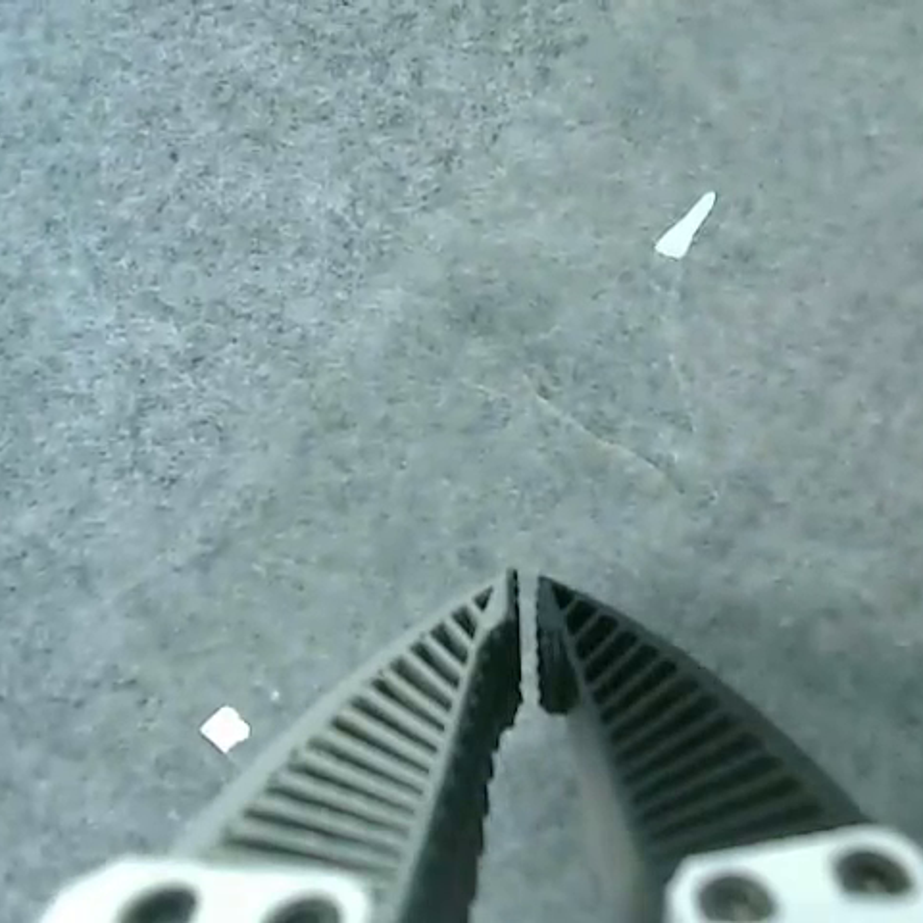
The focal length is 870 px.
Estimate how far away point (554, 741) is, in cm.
13.9
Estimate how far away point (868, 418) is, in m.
0.156
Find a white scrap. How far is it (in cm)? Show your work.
Location: (683, 225)
Endpoints: (664, 254), (713, 206)
Size in pixels = √((713 - 664)² + (254 - 206)²) = 69 px
Physical size ≈ 1.4 cm
Depth = focal length · physical size / size in pixels = 870 · 1.4 / 69 = 17.7 cm
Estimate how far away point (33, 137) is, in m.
0.178
